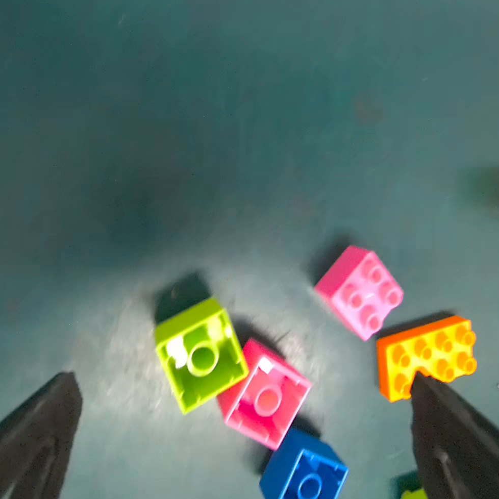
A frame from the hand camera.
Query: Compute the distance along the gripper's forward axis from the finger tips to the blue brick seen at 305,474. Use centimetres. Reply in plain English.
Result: The fingertips would draw even with the blue brick seen at 305,474 after a forward move of 2.8 cm.
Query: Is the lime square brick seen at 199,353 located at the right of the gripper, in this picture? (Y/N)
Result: N.
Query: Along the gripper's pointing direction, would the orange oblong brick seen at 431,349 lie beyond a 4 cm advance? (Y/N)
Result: Y.
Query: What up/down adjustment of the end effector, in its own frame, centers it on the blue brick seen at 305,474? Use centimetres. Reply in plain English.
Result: The TCP, moving up or down in the tool frame to center on the blue brick seen at 305,474, needs to go 9.3 cm down.
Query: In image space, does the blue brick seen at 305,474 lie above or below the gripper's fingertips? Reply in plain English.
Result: In the photo, the blue brick seen at 305,474 is below the gripper's fingertips.
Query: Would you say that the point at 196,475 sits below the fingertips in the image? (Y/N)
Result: Y.
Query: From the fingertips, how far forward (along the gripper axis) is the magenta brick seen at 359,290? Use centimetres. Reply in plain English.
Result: Ignoring sideways offset, the magenta brick seen at 359,290 is ahead of the fingertips along the gripper's axis by 7.1 cm.
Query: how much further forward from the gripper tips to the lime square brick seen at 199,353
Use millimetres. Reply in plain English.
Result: In the pointing direction, the distance still to close between the jaws and the lime square brick seen at 199,353 is 42 mm.
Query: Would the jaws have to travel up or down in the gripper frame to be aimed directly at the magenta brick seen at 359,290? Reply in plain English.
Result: For pointing at the magenta brick seen at 359,290, the required vertical shift in the tool frame is down.
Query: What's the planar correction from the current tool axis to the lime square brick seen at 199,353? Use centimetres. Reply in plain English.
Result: The alignment correction needed for the lime square brick seen at 199,353 in the tool frame is 2.0 cm to the left and 3.2 cm down.
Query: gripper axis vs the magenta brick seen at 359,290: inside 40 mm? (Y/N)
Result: N.
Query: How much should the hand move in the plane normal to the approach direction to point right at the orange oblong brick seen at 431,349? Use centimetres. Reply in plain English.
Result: The alignment correction needed for the orange oblong brick seen at 431,349 in the gripper's frame is 10.3 cm to the right and 6.7 cm down.
